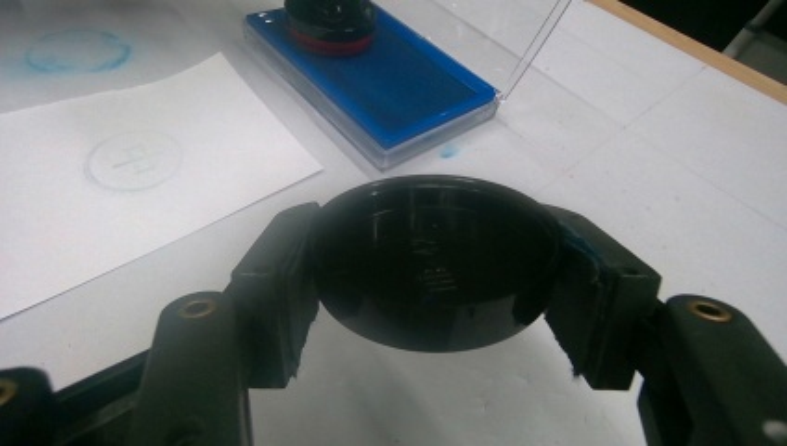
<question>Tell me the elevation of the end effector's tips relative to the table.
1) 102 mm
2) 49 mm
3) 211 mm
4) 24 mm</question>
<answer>2) 49 mm</answer>
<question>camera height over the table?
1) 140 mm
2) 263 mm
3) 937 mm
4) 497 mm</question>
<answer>1) 140 mm</answer>
